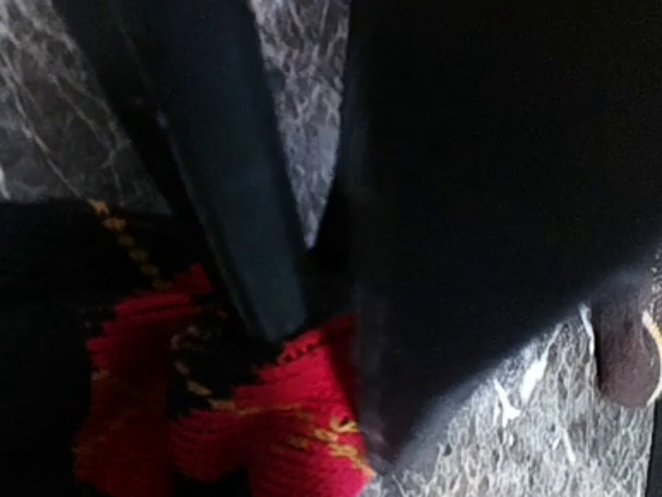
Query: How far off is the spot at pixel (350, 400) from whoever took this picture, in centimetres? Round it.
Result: 7 centimetres
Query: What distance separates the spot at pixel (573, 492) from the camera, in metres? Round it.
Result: 0.19 metres
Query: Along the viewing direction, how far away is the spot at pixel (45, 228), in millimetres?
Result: 74 millimetres
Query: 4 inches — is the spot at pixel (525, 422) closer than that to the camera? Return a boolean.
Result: False
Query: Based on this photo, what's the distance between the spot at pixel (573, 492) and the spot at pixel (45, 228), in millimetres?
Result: 193 millimetres
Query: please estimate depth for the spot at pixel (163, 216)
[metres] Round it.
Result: 0.09 metres
